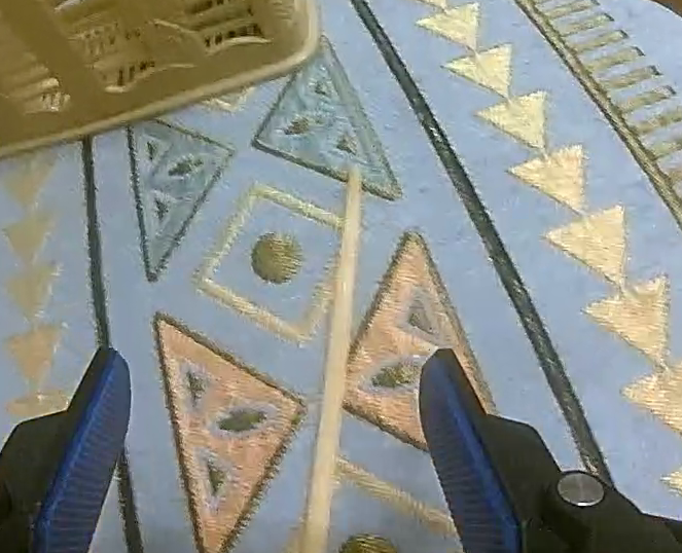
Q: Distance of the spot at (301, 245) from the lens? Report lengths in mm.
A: Depth: 212 millimetres.
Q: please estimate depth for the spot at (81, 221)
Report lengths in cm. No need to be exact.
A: It's roughly 24 centimetres from the lens.
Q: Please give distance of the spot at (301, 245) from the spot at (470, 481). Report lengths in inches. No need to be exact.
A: Best guess: 5 inches.
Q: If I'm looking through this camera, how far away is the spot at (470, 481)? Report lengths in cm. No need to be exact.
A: Its depth is about 9 centimetres.
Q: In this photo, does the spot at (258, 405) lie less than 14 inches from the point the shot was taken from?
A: Yep.
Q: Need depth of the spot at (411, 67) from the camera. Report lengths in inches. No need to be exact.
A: The spot at (411, 67) sits about 9 inches away.
